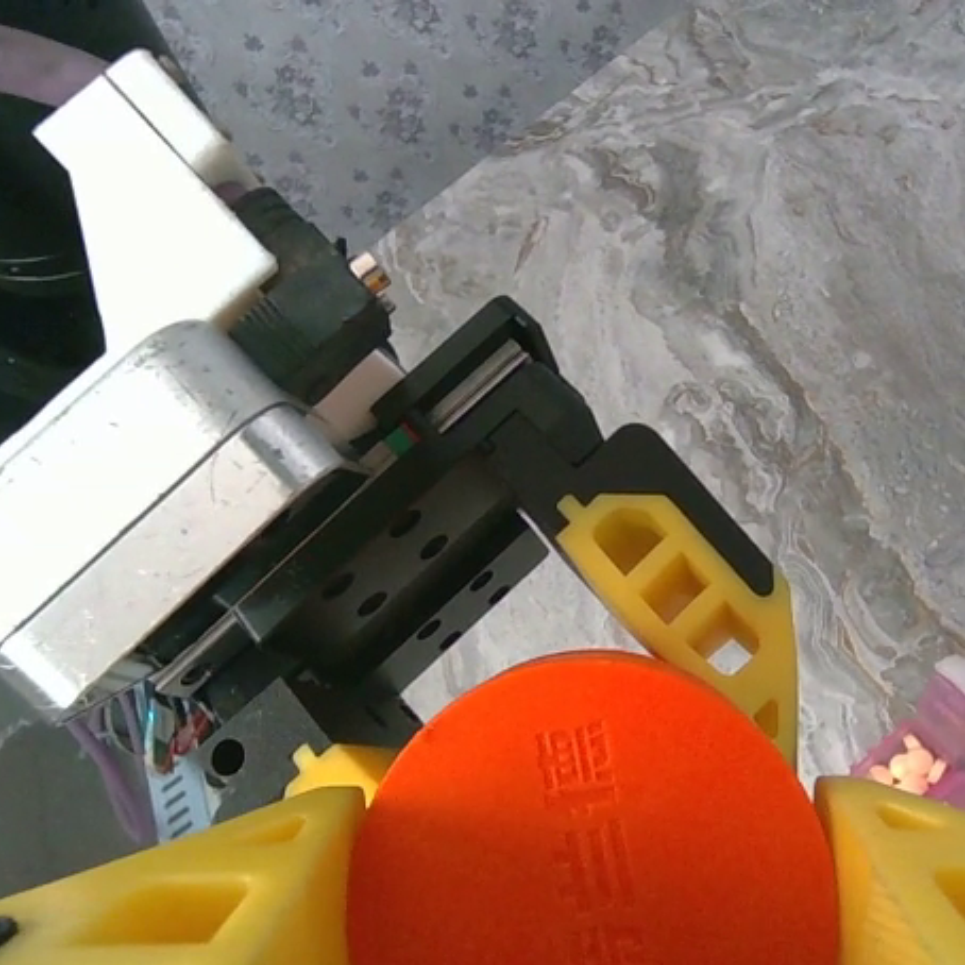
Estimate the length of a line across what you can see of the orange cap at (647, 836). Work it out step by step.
Actual size ≈ 4.5 cm
Opposite edges: (358, 836), (823, 836)
Apparent size = 823 − 358 = 465 px
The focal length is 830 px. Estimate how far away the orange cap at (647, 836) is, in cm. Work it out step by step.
Depth = focal length × actual size / apparent size = 830 × 4.5 / 465 = 8.0 cm
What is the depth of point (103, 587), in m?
0.084
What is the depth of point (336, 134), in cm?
66.8
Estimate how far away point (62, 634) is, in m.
0.084
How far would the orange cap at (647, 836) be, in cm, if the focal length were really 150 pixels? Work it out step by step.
Depth = focal length × actual size / apparent size = 150 × 4.5 / 465 = 1.5 cm
